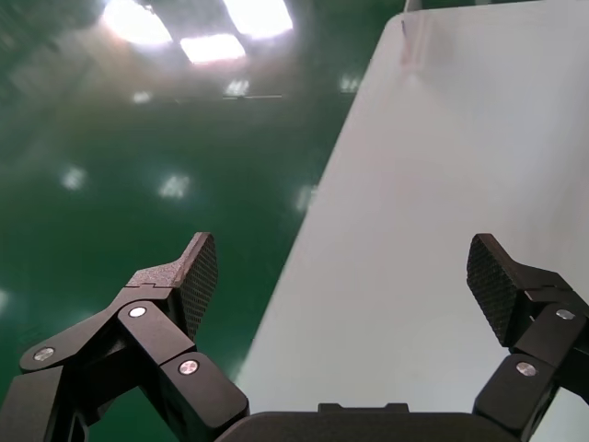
How far is the spot at pixel (x=352, y=209) located from the spot at pixel (x=406, y=104)?
A: 0.360 m
B: 0.238 m
C: 0.545 m
D: 0.824 m
B
Estimate depth: the spot at pixel (x=451, y=366).
A: 0.106 m
B: 0.224 m
C: 0.476 m
D: 1.010 m
C
Work out how far the table seen at (x=527, y=139) is from the camera's viewpoint.
A: 0.600 m
B: 0.063 m
C: 0.282 m
D: 0.133 m
A
What's the depth to the spot at pixel (x=406, y=104)?
A: 0.405 m
B: 0.716 m
C: 1.268 m
B
Out of the spot at pixel (x=352, y=209) and the spot at pixel (x=302, y=343), which one is the farther away?
A: the spot at pixel (x=352, y=209)
B: the spot at pixel (x=302, y=343)
A
For the spot at pixel (x=455, y=267) and the spot at pixel (x=494, y=87), which is farther from the camera?
A: the spot at pixel (x=455, y=267)
B: the spot at pixel (x=494, y=87)
B
